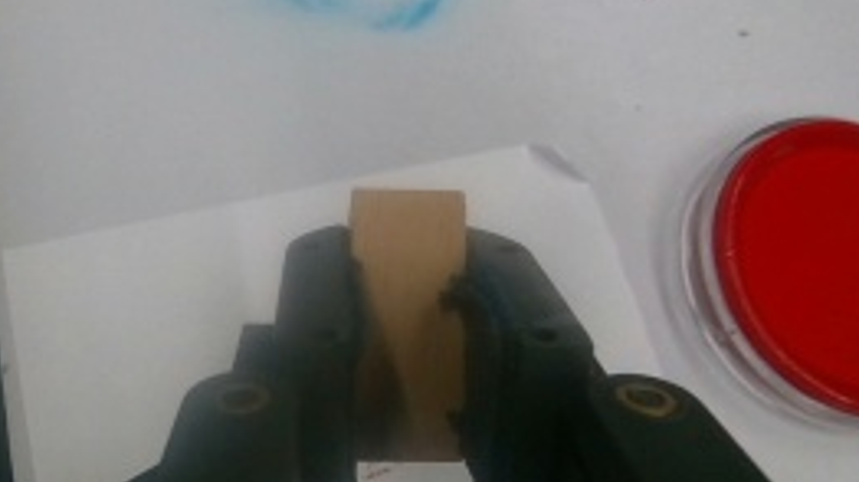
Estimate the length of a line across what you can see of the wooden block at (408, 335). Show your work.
True span ~ 3.6 cm
Edge pixels: (408, 191), (408, 460)
Span in the image = 460 - 191 = 269 px
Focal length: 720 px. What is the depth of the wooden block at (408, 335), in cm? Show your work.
Depth = focal length * true span / span in the image = 720 * 3.6 / 269 = 9.6 cm
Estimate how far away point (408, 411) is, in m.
0.094
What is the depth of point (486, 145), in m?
0.186
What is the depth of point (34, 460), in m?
0.155
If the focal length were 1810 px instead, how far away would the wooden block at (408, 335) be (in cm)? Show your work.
Depth = focal length * true span / span in the image = 1810 * 3.6 / 269 = 24.2 cm
